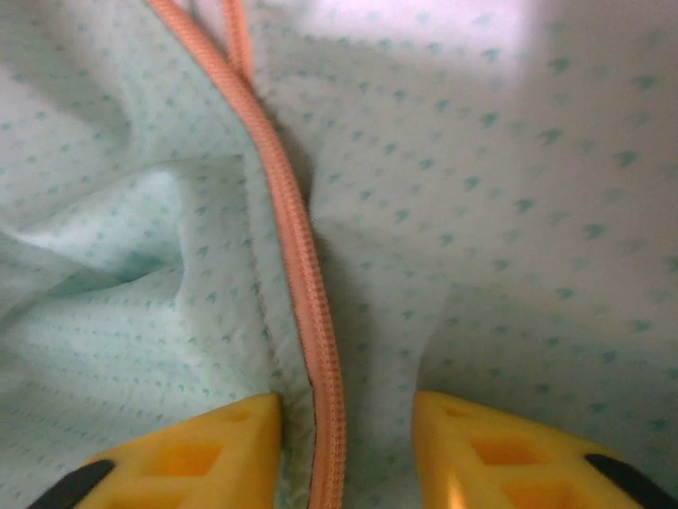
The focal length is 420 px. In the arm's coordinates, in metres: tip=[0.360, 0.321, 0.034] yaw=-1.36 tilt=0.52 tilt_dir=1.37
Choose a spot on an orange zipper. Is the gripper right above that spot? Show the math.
Orange zipper: at (309, 301)
Spot straight below the gripper: (347, 411)
Error right in the image ≈ -0.009 m
Error up in the image ≈ 0.024 m
Image right, in the arm's axes = (cos(yaw), sin(yaw)) = (cos(-1.36), sin(-1.36)) = (0.209, -0.978)
Image up, in the arm's axes = (-sin(yaw), cos(yaw)) = (0.978, 0.209)
Move = error right × image right + error up × image up = -0.009 × (0.209, -0.978) + 0.024 × (0.978, 0.209) = (0.022, 0.014) m
Target = tip + move = (0.360, 0.321) + (0.022, 0.014) = (0.382, 0.335) m
Length of the move = √(0.022² + 0.014²) = 0.026 m
Lined up (within 0.02 m)? 0.026 ≥ 0.02, so no
